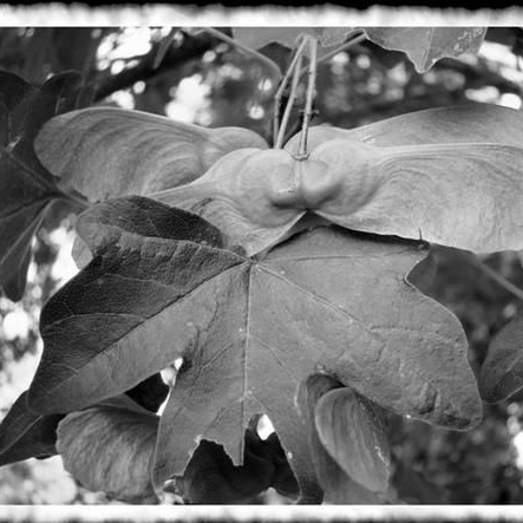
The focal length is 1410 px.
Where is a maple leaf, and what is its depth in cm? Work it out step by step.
Position in the image: (244, 328)
Opposite edges: (43, 314), (464, 346)
Apparent size = √((464 - 43)² + (346 - 314)²) = 422 px
True size ≈ 4.8 cm
Depth = focal length · true size / apparent size = 1410 · 4.8 / 422 = 16.0 cm
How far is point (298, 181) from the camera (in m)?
0.160
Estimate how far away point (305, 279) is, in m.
0.162
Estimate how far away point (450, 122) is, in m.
0.169
